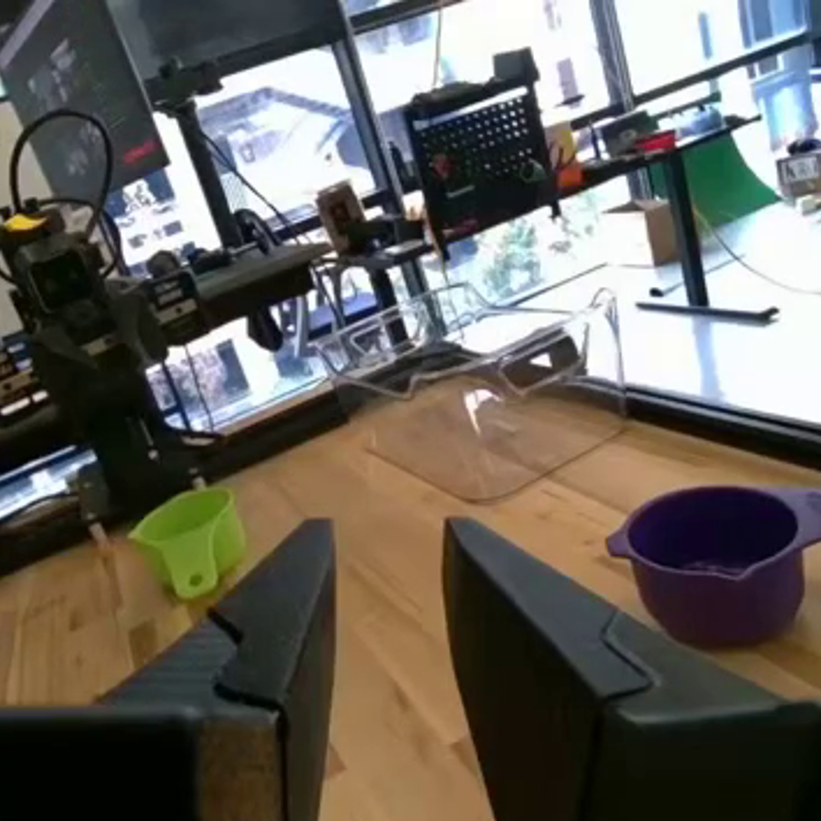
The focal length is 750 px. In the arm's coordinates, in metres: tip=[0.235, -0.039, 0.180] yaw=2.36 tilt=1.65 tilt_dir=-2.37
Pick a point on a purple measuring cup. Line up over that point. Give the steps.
Purple measuring cup: pixel (715, 541)
Spot straight below the gripper: below the image
Offset right in the image ≈ 0.133 m
Offset up in the image ≈ 0.235 m
Image right, in the arm's axes = (cos(yaw), sin(yaw)) = (cos(2.36), sin(2.36)) = (-0.710, 0.704)
Image up, in the arm's axes = (-sin(yaw), cos(yaw)) = (-0.704, -0.710)
Move = offset right × image right + offset up × image up = 0.133 × (-0.710, 0.704) + 0.235 × (-0.704, -0.710) = (-0.260, -0.073) m
Target = tip + move = (0.235, -0.039) + (-0.260, -0.073) = (-0.025, -0.112) m
Length of the move = √((-0.260)² + (-0.073)²) = 0.270 m
Already lined up (within 0.02 m)? 0.270 ≥ 0.02, so no
